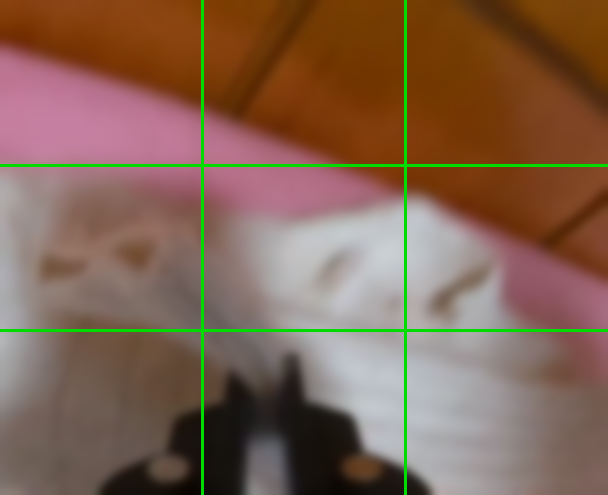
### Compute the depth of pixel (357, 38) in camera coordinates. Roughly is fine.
0.31 meters

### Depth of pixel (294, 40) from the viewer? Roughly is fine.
0.30 meters

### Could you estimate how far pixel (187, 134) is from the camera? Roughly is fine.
0.31 meters

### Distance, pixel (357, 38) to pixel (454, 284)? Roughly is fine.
0.17 meters

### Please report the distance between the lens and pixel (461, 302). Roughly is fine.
0.30 meters

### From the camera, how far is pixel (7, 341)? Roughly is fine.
0.15 meters

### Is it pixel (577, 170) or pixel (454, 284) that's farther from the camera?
pixel (577, 170)

